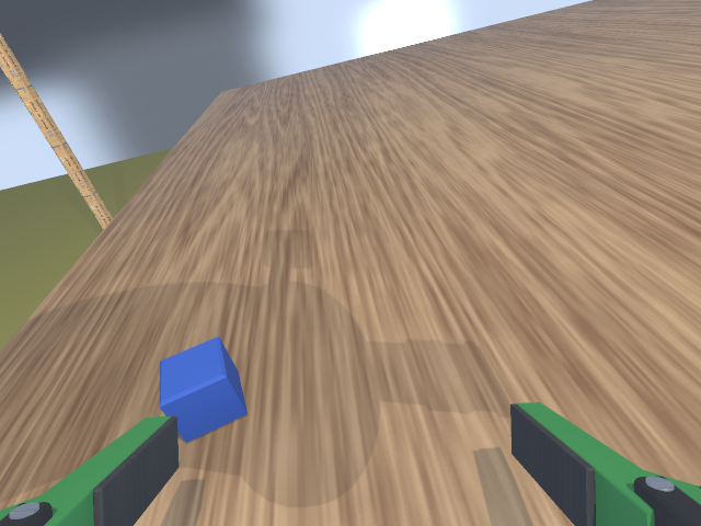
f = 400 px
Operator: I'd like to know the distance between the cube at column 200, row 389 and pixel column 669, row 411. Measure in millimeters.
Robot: 199 mm
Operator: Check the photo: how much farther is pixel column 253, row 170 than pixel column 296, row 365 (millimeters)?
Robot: Close to 297 mm.
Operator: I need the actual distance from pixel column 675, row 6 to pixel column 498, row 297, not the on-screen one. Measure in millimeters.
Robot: Looks like 1027 mm.
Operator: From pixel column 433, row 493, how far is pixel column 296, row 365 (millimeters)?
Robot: 98 mm or so.
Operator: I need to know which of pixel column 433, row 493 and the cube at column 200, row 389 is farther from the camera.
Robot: It's the cube at column 200, row 389.
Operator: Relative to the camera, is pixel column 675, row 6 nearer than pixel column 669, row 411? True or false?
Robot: False
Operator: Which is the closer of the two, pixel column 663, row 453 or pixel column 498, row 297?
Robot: Pixel column 663, row 453 sits closer.
